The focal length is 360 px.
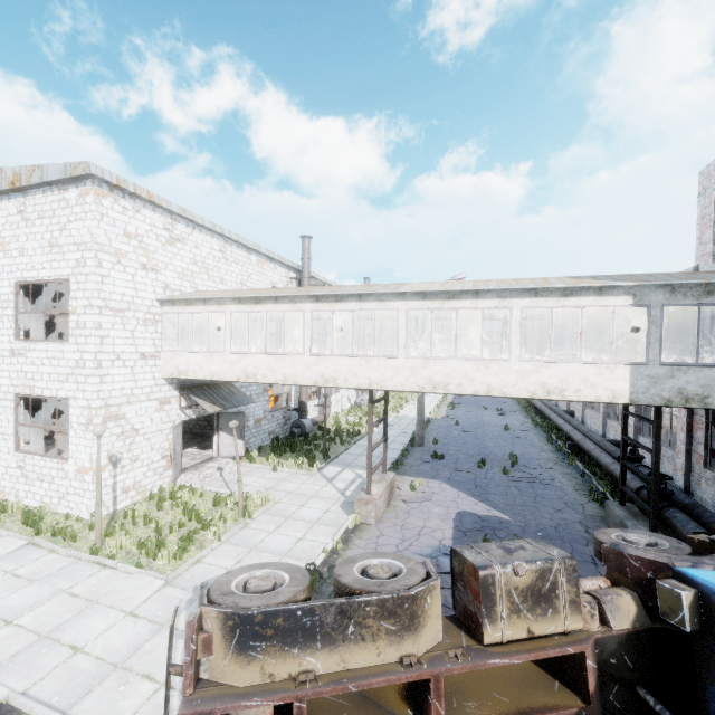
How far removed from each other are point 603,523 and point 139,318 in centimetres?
1782

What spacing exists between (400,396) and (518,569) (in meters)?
38.7

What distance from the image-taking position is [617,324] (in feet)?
67.6

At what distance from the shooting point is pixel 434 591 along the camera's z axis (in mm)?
4395

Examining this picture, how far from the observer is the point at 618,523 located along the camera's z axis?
11.0 m

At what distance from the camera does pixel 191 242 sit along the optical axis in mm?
15305

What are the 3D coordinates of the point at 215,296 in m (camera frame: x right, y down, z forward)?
(-5.16, -2.21, 12.96)

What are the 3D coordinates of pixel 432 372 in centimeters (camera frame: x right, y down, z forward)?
(225, 45, 1069)

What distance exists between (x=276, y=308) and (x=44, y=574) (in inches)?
366

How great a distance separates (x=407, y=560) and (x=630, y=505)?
10667 mm

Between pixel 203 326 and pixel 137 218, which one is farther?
pixel 203 326

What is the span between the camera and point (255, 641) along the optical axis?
3766 millimetres

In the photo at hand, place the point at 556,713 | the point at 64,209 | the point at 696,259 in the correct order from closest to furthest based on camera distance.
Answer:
the point at 556,713
the point at 64,209
the point at 696,259

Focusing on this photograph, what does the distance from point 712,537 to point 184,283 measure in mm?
16914

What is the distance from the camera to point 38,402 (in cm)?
2591

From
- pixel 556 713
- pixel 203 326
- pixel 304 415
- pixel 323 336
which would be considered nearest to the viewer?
pixel 556 713

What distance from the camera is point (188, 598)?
813cm

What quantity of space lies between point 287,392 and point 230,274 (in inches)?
354

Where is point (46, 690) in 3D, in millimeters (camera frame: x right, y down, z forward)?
(-5127, 5495, 5891)

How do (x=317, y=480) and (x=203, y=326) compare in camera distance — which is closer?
(x=317, y=480)

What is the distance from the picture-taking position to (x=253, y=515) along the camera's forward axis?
1191 centimetres

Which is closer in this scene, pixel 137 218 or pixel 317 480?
pixel 137 218

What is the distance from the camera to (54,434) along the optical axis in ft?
69.1
